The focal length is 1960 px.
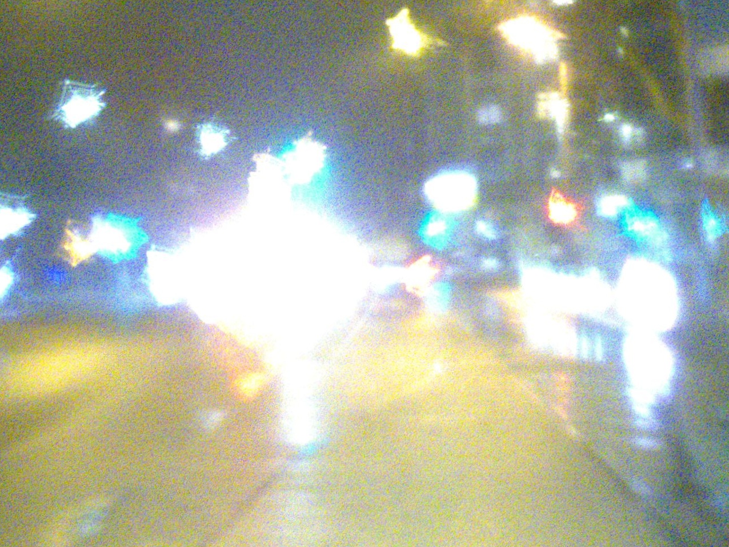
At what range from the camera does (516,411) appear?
58.5 feet

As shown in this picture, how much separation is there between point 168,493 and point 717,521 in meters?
3.42

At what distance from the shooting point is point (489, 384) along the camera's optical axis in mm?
21403

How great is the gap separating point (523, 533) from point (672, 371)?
976 inches

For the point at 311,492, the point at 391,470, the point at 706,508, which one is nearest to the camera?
the point at 706,508

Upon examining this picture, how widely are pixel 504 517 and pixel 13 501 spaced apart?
10.1ft

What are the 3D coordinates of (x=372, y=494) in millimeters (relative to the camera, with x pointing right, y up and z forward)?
(50, -1324, 11798)

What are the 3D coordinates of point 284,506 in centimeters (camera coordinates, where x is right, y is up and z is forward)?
(-47, -135, 1140)

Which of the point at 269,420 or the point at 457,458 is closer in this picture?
the point at 457,458

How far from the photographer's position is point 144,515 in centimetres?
1113

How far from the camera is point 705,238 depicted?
3283cm

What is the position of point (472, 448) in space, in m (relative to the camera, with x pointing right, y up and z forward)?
(0.81, -1.30, 14.65)

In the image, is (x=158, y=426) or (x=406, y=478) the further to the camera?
(x=158, y=426)

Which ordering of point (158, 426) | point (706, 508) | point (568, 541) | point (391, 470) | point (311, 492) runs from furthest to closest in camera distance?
point (158, 426)
point (391, 470)
point (311, 492)
point (706, 508)
point (568, 541)

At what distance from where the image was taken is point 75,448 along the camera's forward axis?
599 inches

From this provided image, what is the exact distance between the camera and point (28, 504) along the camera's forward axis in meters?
11.9

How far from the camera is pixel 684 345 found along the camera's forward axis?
3307cm

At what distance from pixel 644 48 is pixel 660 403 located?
1785 cm

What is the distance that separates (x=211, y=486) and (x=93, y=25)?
67543 millimetres

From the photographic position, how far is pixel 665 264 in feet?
115

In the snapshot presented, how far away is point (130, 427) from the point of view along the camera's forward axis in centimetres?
1668

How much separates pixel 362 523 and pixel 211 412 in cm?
792

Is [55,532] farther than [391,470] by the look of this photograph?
No
